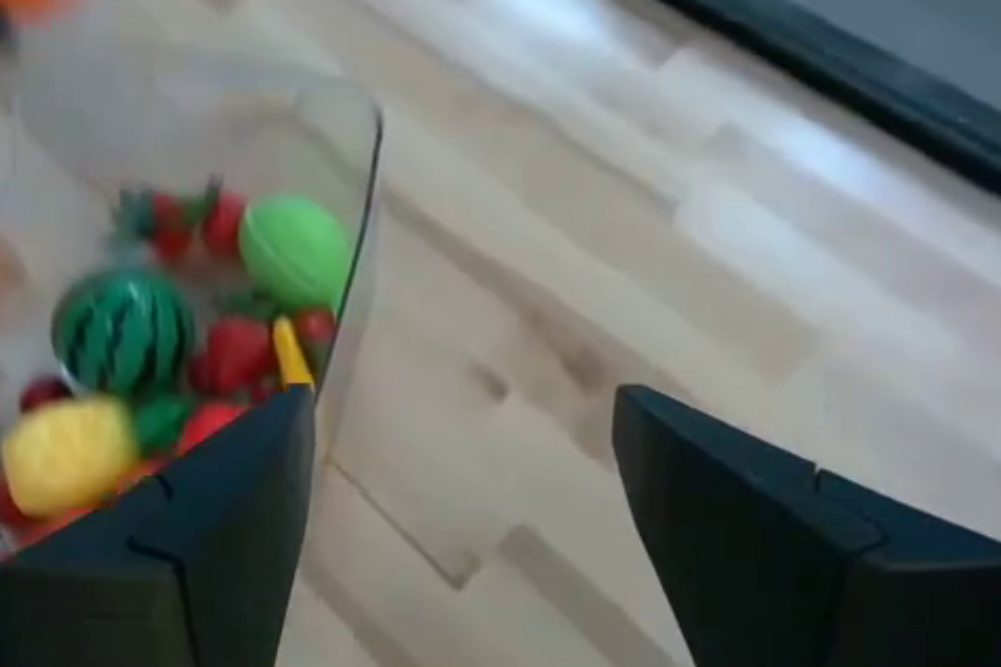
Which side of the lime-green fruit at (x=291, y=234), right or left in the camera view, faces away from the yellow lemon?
Right
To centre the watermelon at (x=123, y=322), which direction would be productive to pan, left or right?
Left
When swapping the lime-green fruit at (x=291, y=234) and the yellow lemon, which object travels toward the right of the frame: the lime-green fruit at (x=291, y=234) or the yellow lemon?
The yellow lemon
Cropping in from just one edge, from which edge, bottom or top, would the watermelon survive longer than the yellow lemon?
Bottom
